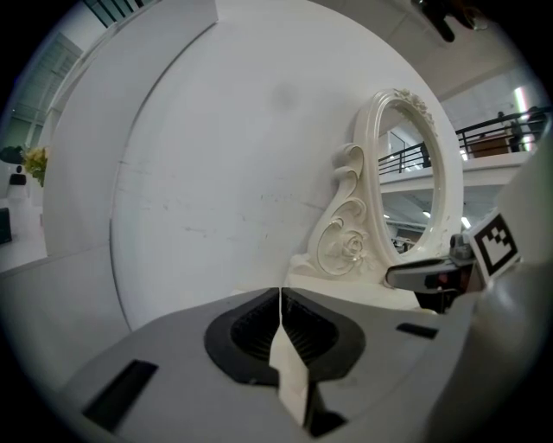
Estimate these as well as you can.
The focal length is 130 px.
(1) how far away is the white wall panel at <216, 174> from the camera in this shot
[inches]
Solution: Close to 11.5in.
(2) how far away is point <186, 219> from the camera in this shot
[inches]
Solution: Close to 11.5in.
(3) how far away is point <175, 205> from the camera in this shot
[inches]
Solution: Close to 11.3in.
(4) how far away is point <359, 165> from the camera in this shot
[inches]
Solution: Close to 10.2in.
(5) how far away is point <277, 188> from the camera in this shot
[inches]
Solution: Close to 12.2in.
